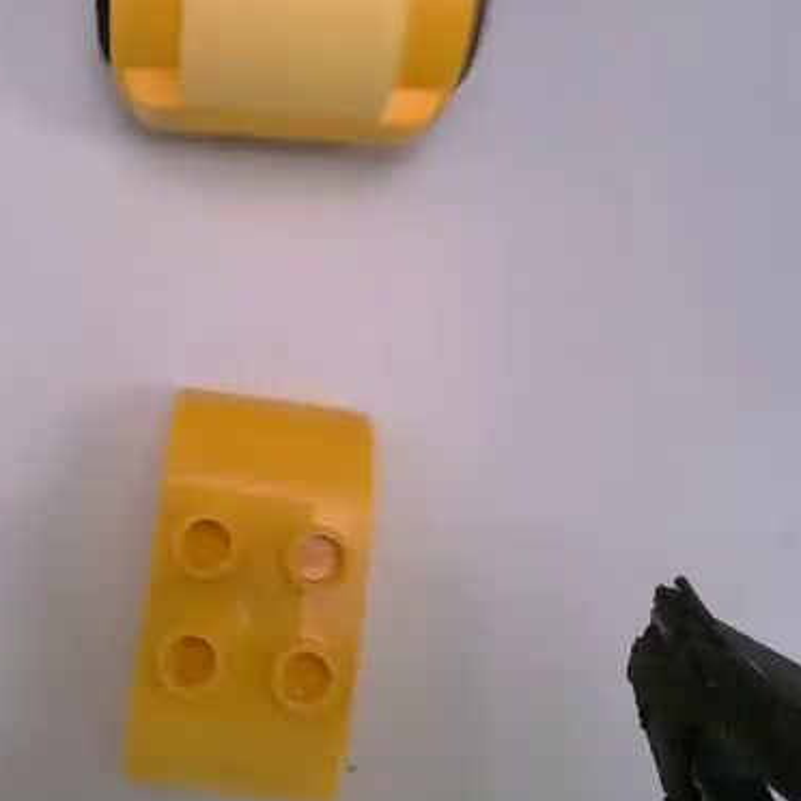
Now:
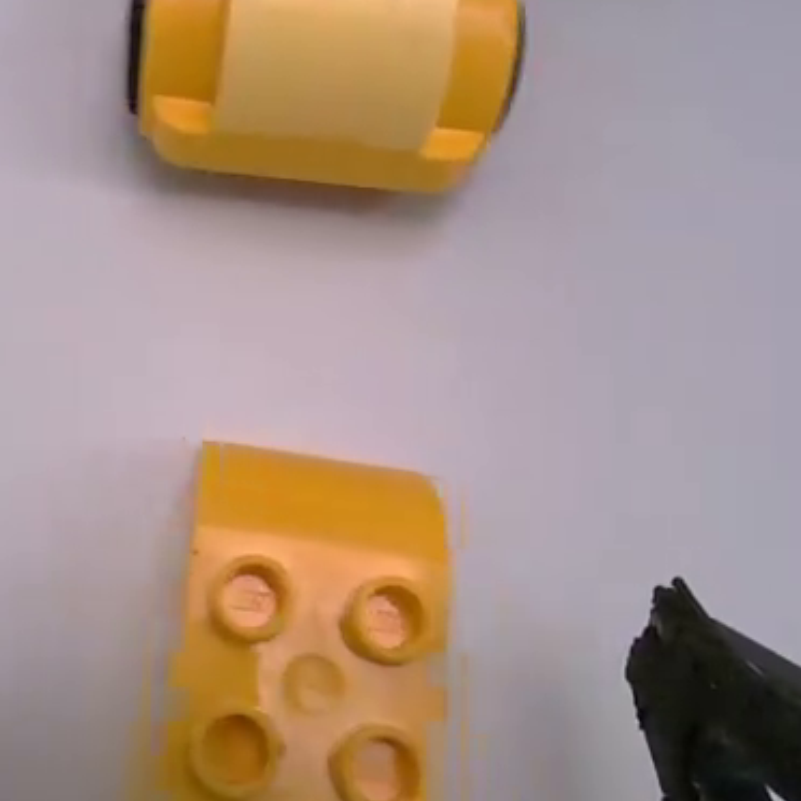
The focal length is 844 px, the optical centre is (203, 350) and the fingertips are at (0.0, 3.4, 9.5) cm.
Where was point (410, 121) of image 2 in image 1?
[366, 91]
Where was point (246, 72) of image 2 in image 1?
[205, 52]
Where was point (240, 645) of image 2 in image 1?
[194, 579]
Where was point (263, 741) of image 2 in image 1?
[212, 655]
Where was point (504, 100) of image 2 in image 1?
[467, 55]
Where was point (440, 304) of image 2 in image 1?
[403, 244]
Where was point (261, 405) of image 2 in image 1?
[233, 343]
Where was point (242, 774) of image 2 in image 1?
[194, 678]
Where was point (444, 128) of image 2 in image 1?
[404, 89]
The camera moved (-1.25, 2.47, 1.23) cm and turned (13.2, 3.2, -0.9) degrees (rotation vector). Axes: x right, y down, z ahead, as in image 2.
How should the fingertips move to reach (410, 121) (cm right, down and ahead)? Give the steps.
In image 1: (366, 91)
Lens distortion: small
Without the rotation = (366, 91) rotated by (-13.2, -3.2, 0.9) degrees = (314, 297)
Disparity in y = 297 - 121 = 176 px
Pixels from centre = 297 - 350 = -53 px
Depth = (focal length * move down - pixels from centre * move ahead) / disparity = (844 * 2.47 - (-53) * 1.23) / 176 = (2084.68 - (-65.19)) / 176 = 2149.87 / 176 = 12.2 cm
Right of the camera = (x - centre x) * depth / focal length = (410 - 203) * 12.2 / 844 = 3.0 cm
Down from the camera = (y - centre y) * depth / focal length = (121 - 350) * 12.2 / 844 = -3.3 cm
From the fingertips = (right, down, depth) - fingertips = (3.0, -3.3, 12.2) - (0.0, 3.4, 9.5) = (3.0, -6.7, 2.7) cm
Is that point where the fingertips would close? no
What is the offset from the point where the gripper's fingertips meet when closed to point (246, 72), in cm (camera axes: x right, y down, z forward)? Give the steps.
In image 1: (205, 52)
Lens distortion: small
Without the rotation = (205, 52) rotated by (-13.2, -3.2, 0.9) degrees = (162, 257)
Disparity in y = 257 - 72 = 185 px
Pixels from centre = 257 - 350 = -93 px
Depth = (focal length * move down - pixels from centre * move ahead) / disparity = (844 * 2.47 - (-93) * 1.23) / 185 = (2084.68 - (-114.39)) / 185 = 2199.07 / 185 = 11.9 cm
Right of the camera = (x - centre x) * depth / focal length = (246 - 203) * 11.9 / 844 = 0.6 cm
Down from the camera = (y - centre y) * depth / focal length = (72 - 350) * 11.9 / 844 = -3.9 cm
From the fingertips = (right, down, depth) - fingertips = (0.6, -3.9, 11.9) - (0.0, 3.4, 9.5) = (0.6, -7.3, 2.4) cm
Is that point where the fingertips would close? no
